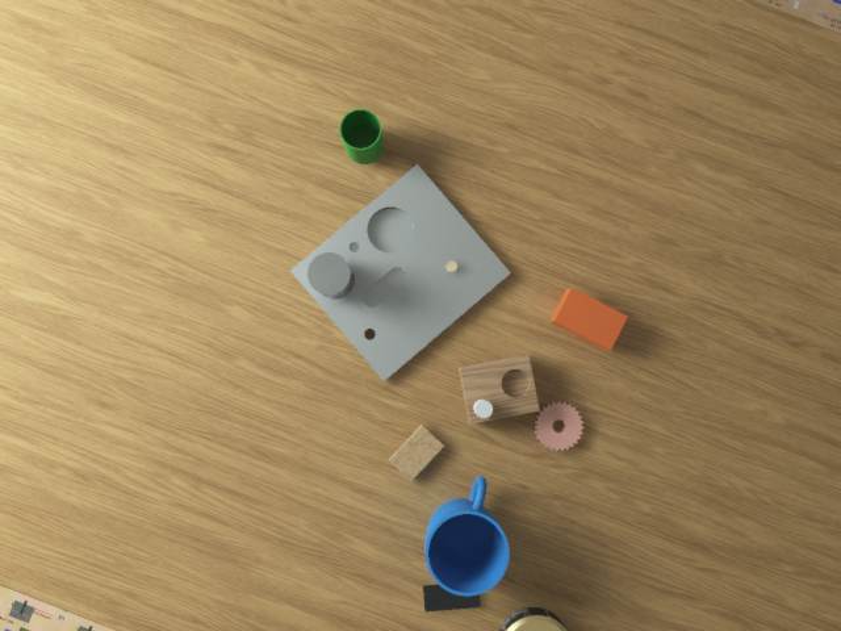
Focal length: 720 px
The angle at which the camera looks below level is 87 deg.
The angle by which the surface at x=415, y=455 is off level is 0 deg.
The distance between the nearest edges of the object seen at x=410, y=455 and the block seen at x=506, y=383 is 39 mm.
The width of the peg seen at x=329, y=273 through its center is 47 mm.
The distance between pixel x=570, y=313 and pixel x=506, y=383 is 108 mm.
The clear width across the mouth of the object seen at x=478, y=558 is 81 mm.
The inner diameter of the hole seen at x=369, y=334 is 13 mm.
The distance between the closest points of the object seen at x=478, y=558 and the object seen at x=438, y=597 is 16 mm.
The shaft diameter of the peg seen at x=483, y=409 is 19 mm.
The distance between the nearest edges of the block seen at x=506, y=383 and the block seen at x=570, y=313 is 48 mm.
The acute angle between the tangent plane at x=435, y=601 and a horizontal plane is 0 deg.
